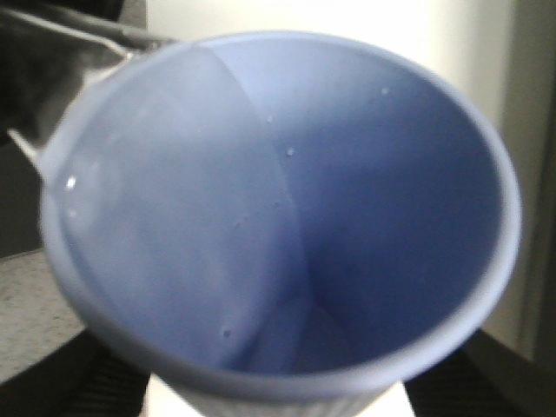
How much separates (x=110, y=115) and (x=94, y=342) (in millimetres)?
48

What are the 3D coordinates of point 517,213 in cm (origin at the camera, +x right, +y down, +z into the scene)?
(4.1, 0.2, 7.5)

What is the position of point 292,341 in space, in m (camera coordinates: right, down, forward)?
(0.004, 0.052, 0.157)

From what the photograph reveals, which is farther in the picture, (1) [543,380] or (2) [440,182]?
(2) [440,182]

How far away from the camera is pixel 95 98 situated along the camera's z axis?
0.305 feet

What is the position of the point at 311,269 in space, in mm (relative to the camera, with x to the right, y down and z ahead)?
(11, 26, 160)

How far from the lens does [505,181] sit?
80mm

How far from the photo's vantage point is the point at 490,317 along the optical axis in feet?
0.87

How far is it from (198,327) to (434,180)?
8.3 cm

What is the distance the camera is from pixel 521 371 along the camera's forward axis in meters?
0.07

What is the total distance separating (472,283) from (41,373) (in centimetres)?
7.6

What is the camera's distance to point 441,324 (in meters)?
0.06

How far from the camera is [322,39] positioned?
0.11m

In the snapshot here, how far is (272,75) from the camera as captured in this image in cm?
11.9

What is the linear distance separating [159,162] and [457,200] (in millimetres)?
73

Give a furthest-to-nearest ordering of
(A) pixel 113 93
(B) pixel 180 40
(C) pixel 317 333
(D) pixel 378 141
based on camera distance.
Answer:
(B) pixel 180 40 → (C) pixel 317 333 → (D) pixel 378 141 → (A) pixel 113 93

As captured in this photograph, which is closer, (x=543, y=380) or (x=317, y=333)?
(x=543, y=380)

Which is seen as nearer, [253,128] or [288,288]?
[253,128]

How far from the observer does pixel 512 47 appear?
277 millimetres

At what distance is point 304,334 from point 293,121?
0.08m

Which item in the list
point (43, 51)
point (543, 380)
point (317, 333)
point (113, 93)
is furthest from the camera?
point (43, 51)

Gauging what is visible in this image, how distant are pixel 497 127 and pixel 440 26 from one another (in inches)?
3.08

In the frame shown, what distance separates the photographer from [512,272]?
25.3cm
